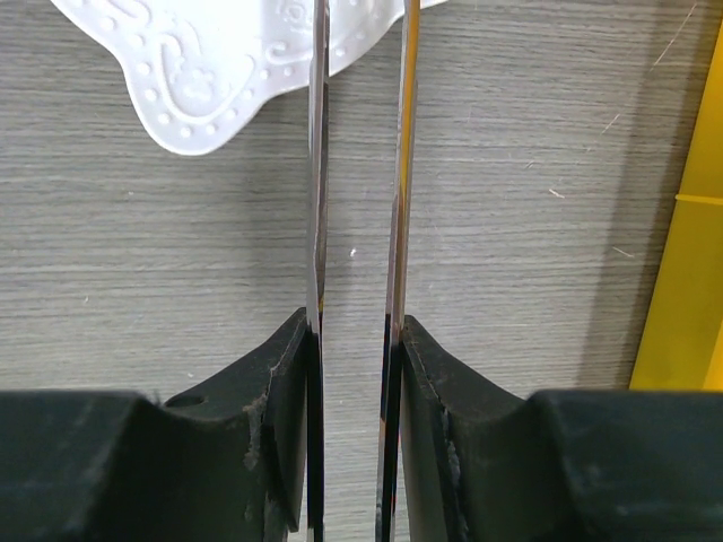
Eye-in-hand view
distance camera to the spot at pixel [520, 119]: 18.9cm.
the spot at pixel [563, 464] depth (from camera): 3.1cm.
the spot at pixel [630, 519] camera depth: 2.8cm.
